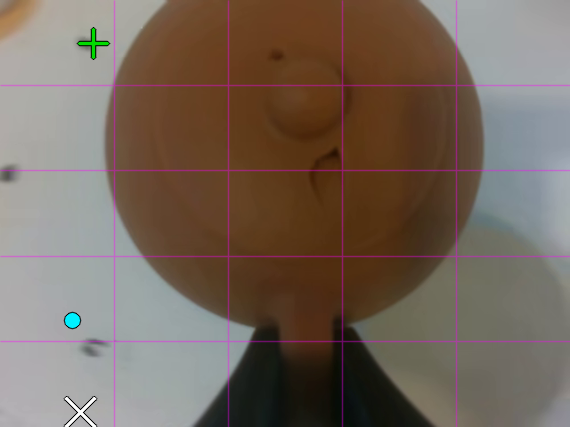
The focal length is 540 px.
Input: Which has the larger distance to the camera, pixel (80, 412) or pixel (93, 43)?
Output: pixel (93, 43)
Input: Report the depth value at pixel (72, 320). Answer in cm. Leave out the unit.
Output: 26.5
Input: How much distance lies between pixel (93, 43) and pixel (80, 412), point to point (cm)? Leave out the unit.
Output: 19.1
